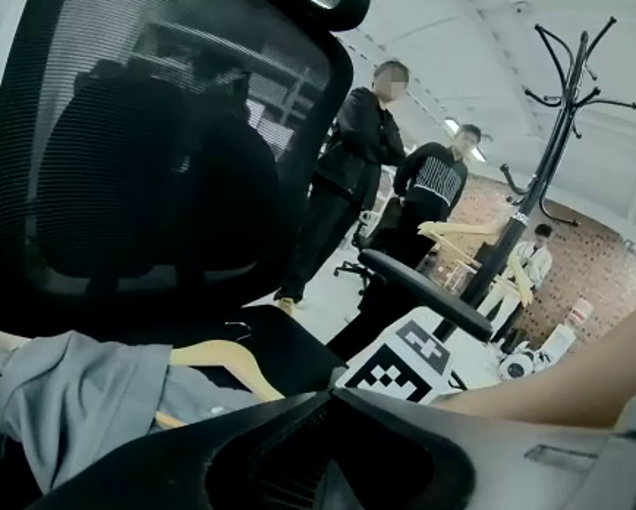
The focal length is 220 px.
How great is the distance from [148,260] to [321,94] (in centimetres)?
39.3

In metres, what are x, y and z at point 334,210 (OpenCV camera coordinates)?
(0.086, -0.230, 1.125)

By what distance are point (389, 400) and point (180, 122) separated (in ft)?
1.113

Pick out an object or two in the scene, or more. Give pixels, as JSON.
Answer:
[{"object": "grey-blue garment", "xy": [53, 402]}, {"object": "pale wooden hanger", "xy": [222, 362]}, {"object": "black coat rack", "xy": [566, 85]}]

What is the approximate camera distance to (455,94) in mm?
2320

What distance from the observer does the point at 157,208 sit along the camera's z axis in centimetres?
25.2

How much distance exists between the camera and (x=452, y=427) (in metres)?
0.053

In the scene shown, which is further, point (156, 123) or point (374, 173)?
point (374, 173)

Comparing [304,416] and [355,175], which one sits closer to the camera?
[304,416]

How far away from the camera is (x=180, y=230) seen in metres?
0.288

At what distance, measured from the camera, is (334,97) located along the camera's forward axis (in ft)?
1.234

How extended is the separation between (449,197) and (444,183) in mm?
109

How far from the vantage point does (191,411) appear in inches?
8.65

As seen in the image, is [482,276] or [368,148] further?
[368,148]

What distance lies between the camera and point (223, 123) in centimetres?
27.2

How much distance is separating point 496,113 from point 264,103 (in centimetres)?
336.2

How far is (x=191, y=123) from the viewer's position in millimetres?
241

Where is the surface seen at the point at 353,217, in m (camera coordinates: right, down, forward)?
(0.199, -0.210, 1.220)
